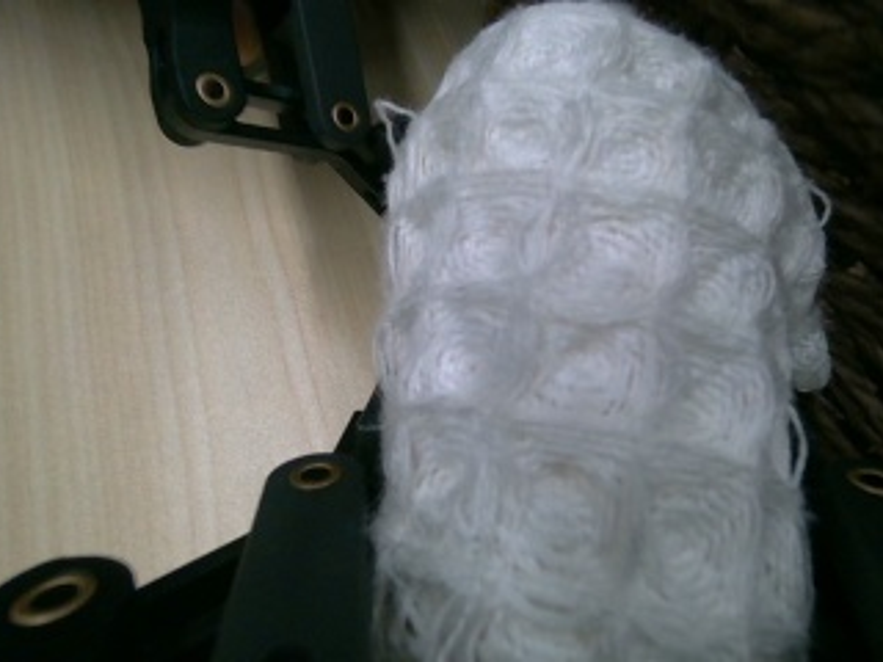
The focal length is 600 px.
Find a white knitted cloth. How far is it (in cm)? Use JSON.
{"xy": [602, 337], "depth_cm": 6.5}
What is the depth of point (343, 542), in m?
0.062
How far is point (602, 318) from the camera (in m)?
0.066
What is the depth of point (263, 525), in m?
0.064
